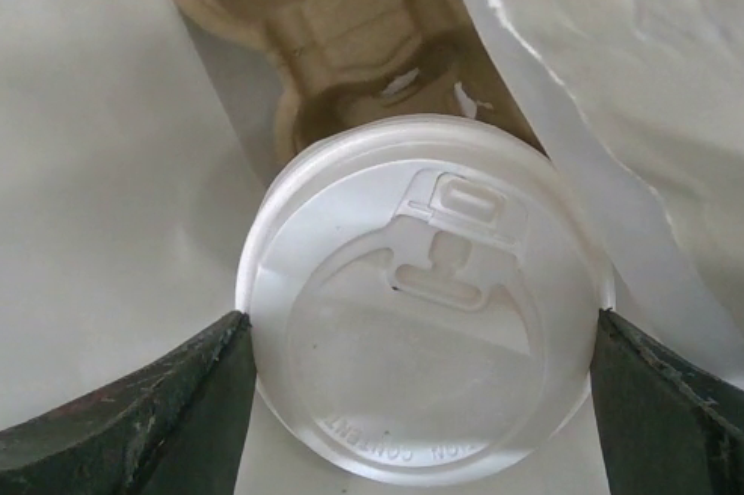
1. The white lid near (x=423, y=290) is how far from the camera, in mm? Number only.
140
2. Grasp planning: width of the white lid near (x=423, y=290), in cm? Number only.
7.7
